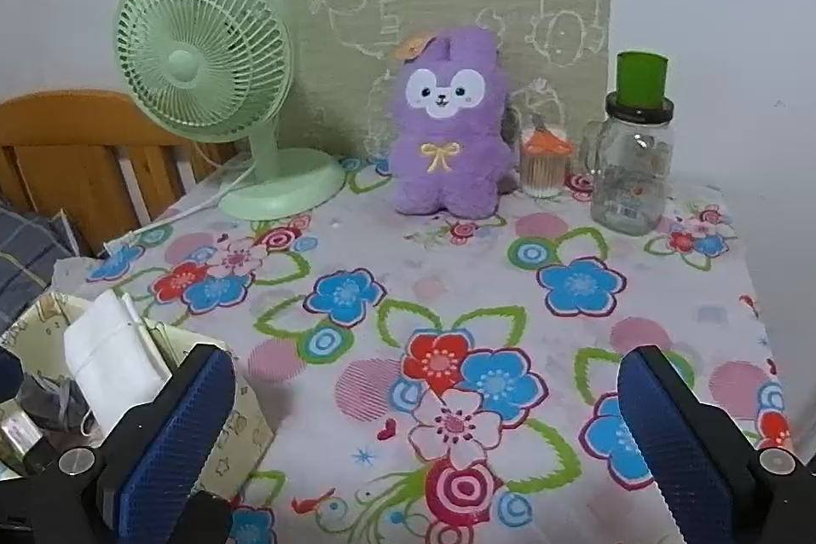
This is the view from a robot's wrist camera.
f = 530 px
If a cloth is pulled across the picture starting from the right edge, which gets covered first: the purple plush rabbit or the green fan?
the purple plush rabbit
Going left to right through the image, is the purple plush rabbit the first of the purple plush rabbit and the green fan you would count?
no
